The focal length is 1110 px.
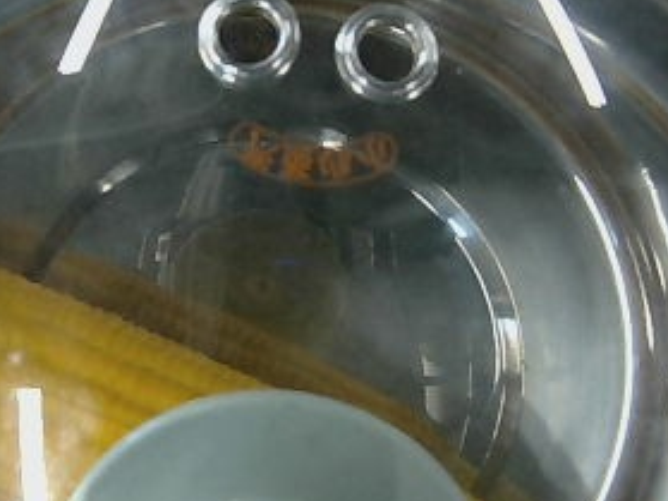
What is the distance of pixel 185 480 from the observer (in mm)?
160

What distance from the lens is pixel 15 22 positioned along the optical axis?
0.197 meters

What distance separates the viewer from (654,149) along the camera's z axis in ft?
0.703

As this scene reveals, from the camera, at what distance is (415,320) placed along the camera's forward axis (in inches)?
10.66

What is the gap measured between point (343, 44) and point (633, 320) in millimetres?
89

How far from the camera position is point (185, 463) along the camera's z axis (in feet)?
0.530

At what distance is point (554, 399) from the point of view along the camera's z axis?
26.9cm

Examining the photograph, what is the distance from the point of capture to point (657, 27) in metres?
0.193

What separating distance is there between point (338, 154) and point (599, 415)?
0.084m

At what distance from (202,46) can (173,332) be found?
0.072 m

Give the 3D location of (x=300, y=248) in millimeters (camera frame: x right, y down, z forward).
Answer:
(-8, -1, 263)

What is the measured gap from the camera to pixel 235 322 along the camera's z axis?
0.263 m

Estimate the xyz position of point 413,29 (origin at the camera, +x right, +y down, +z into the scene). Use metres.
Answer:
(0.015, -0.042, 0.212)

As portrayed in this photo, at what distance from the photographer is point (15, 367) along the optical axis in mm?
236

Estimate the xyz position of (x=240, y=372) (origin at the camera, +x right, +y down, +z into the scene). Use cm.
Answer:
(-2.2, 2.8, 25.8)

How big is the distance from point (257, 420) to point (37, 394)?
91 mm

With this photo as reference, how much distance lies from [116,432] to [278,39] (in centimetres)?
9.1
